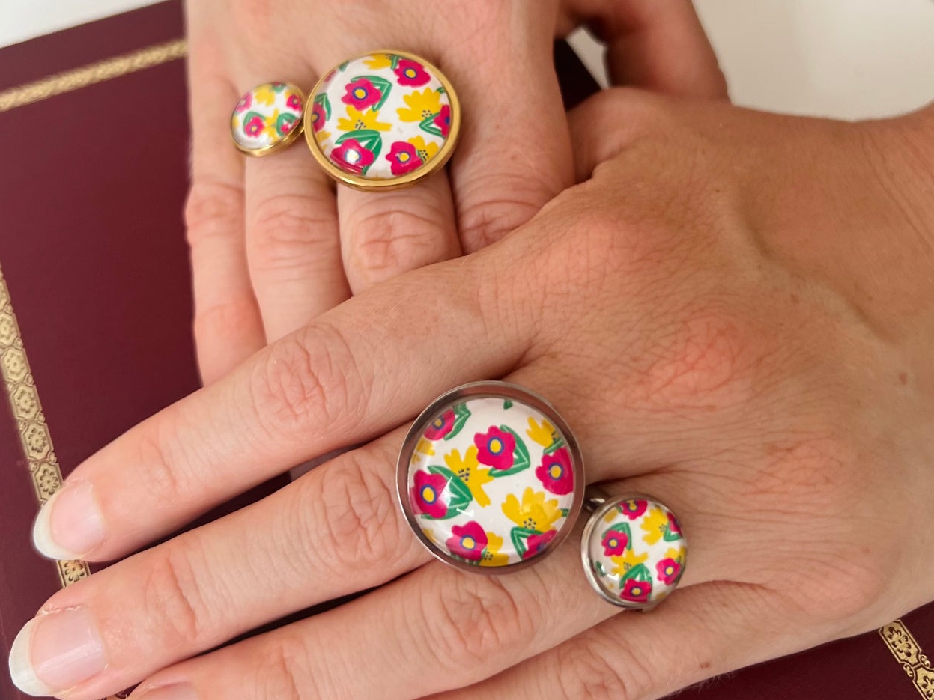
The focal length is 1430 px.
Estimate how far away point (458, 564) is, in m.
0.18
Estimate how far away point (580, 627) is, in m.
0.19
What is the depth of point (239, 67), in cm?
22.4
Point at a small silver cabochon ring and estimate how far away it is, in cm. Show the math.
Location: (633, 550)
Edges: (621, 495), (646, 610)
Span in pixels = √((646 − 621)² + (610 − 495)²) = 118 px
Physical span ≈ 1.5 cm
Depth = focal length × physical span ÷ span in pixels = 1430 × 1.5 ÷ 118 = 18.2 cm
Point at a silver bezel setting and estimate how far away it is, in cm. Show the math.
Location: (487, 394)
Edges: (407, 519), (565, 421)
Span in pixels = √((565 − 407)² + (519 − 421)²) = 186 px
Physical span ≈ 2.4 cm
Depth = focal length × physical span ÷ span in pixels = 1430 × 2.4 ÷ 186 = 18.5 cm
